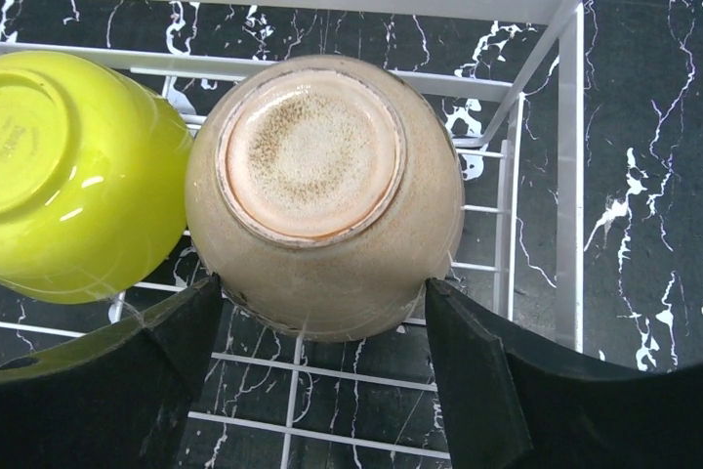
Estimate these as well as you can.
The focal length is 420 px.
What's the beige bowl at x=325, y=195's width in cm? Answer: Around 8.8 cm.
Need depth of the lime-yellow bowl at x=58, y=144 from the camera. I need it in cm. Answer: Around 15.1 cm.
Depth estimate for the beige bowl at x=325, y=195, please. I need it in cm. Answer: Around 11.9 cm.
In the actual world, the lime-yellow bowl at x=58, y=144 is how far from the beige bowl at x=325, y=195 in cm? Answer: Around 10.5 cm.
